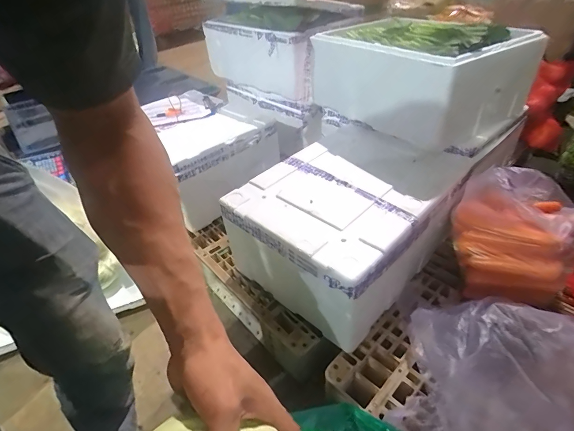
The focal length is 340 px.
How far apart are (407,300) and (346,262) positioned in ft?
1.02

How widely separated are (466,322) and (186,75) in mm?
2141

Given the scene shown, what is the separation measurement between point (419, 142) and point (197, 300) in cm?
79.7

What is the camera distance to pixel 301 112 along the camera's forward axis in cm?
126.0

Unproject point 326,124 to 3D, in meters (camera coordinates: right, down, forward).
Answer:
(0.140, -0.322, 1.200)

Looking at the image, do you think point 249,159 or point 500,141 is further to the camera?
point 249,159

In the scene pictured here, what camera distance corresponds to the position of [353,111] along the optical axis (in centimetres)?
110.2

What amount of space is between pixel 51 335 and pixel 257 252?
0.45 metres

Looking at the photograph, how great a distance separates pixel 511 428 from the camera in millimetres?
605

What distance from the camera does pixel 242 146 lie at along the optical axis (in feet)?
3.72

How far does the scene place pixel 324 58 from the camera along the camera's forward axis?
1121 mm

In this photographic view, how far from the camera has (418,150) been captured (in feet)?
3.04

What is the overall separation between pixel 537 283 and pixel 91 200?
889mm

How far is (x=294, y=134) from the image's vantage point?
1313 mm

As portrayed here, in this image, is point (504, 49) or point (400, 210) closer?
point (400, 210)

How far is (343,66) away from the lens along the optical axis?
1080 millimetres

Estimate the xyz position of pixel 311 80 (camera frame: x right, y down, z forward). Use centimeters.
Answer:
(8.6, -46.9, 117.1)

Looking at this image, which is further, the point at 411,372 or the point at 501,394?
the point at 411,372

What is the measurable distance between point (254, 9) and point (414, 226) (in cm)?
100.4

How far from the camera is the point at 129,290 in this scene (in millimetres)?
1050

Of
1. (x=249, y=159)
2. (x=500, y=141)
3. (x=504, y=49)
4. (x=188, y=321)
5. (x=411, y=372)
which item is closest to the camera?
(x=188, y=321)

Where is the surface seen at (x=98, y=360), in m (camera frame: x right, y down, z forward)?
(-0.288, 0.221, 0.514)

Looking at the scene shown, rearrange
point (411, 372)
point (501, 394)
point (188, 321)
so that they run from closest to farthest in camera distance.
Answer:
point (188, 321) → point (501, 394) → point (411, 372)
